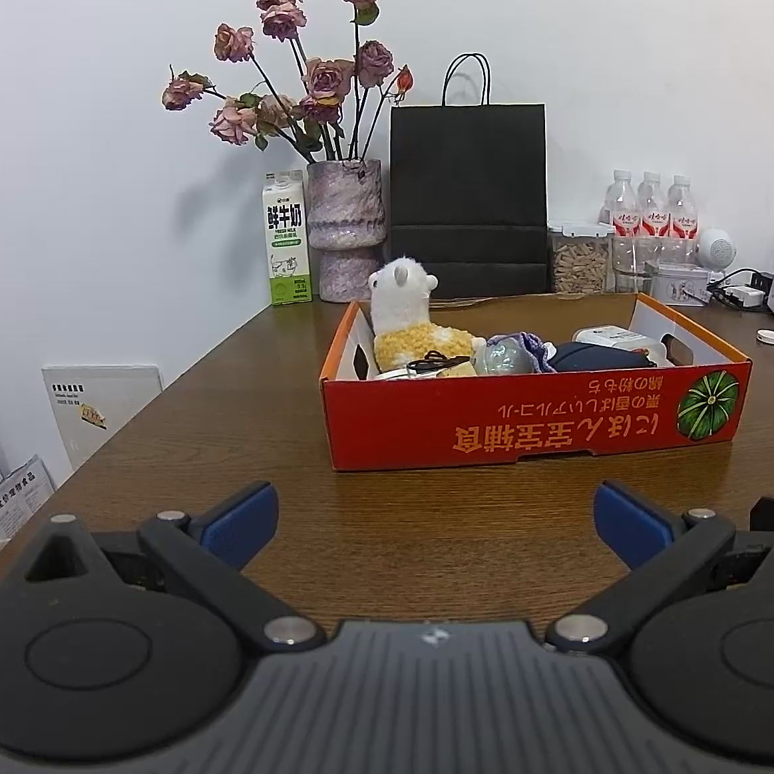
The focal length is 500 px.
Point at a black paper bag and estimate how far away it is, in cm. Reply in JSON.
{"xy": [468, 196], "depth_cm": 76.7}
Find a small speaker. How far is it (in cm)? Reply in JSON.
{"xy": [716, 246], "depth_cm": 81.0}
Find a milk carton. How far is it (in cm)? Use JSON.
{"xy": [289, 243], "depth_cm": 81.7}
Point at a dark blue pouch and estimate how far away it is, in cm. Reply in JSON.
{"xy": [602, 357], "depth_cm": 39.6}
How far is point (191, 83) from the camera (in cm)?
63.2
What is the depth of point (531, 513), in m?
0.302
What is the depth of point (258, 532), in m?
0.127
